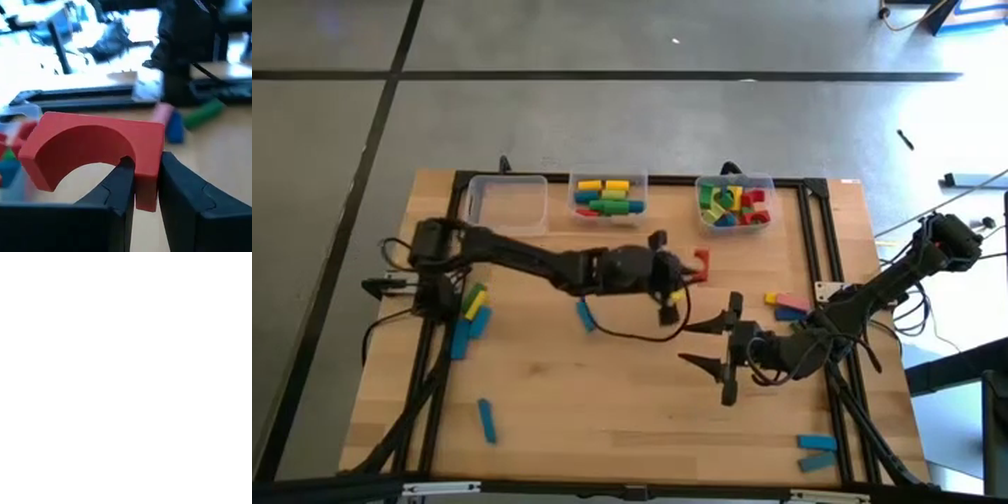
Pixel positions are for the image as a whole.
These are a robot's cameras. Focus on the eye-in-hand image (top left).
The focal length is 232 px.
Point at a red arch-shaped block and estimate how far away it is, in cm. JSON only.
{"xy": [92, 147], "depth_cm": 11.4}
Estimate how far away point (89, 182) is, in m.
0.34
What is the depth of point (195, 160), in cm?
34.2
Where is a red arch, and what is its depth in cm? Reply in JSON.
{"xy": [147, 182], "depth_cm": 8.8}
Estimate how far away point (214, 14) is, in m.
0.62
